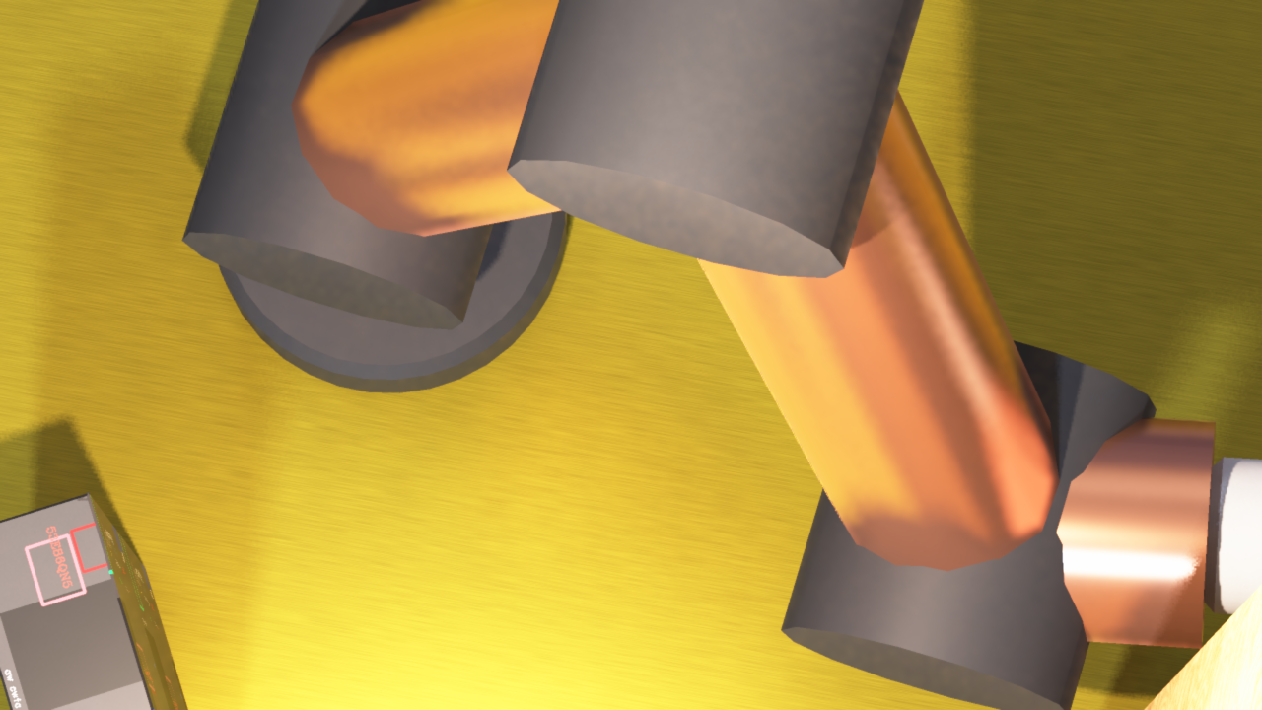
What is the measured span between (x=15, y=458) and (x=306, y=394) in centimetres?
9.6

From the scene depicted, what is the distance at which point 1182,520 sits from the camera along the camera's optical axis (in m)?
1.495

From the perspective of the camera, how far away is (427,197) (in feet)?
4.785

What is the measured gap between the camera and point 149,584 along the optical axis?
1673mm

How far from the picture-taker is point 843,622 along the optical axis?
1.495 metres

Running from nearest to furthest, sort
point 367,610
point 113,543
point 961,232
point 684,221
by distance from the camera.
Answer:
1. point 684,221
2. point 961,232
3. point 113,543
4. point 367,610

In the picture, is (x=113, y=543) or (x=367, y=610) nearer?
(x=113, y=543)

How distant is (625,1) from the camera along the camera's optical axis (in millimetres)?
1272

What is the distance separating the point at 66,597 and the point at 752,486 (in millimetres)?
272

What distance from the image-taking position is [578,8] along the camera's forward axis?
50.60 inches

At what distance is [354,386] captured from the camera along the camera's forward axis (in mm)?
1678

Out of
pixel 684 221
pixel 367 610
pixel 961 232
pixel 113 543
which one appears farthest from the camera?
pixel 367 610

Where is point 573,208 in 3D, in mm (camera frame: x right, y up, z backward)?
(-15, 37, -1324)

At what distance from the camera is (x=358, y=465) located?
1.685m

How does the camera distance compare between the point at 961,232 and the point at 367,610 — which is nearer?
the point at 961,232

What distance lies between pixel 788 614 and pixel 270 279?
7.53 inches

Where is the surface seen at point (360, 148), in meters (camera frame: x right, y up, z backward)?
(-0.076, 0.058, -1.474)

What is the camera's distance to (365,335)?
5.436 feet

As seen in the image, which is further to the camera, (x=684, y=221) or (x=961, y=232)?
(x=961, y=232)

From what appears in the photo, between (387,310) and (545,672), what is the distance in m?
0.161

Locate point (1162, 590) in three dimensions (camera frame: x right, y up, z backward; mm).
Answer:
(153, -67, -1498)

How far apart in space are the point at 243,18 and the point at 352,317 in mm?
118

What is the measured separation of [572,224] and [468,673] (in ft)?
0.492
